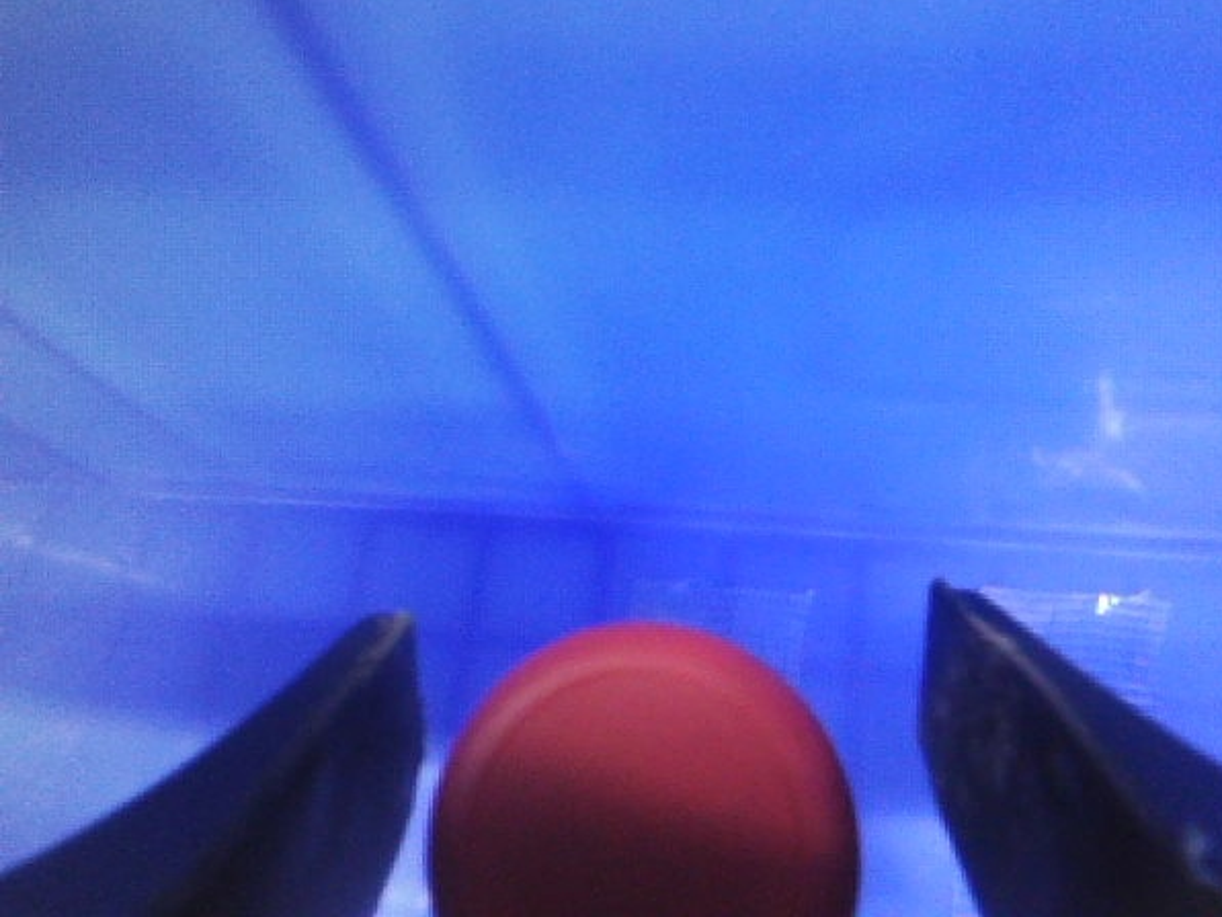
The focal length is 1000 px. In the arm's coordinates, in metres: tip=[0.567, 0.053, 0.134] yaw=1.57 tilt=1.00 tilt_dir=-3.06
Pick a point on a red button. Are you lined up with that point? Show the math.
Red button: at (644, 774)
Going straight down, the gripper lands at: (669, 675)
Error right in the picture ≈ 0.000 m
Error up in the picture ≈ -0.017 m
Picture right, in the arm's axes = (cos(yaw), sin(yaw)) = (cos(1.57), sin(1.57)) = (0.001, 1.000)
Picture up, in the arm's axes = (-sin(yaw), cos(yaw)) = (-1.000, 0.001)
Move = error right · picture right + error up · picture up = 0.000 · (0.001, 1.000) + (-0.017) · (-1.000, 0.001) = (0.017, 0.000) m
Goal = tip + move = (0.567, 0.053) + (0.017, 0.000) = (0.584, 0.053) m
Length of the move = √(0.017² + 0.000²) = 0.017 m
Lined up (within 0.02 m)? 0.017 < 0.02, so yes
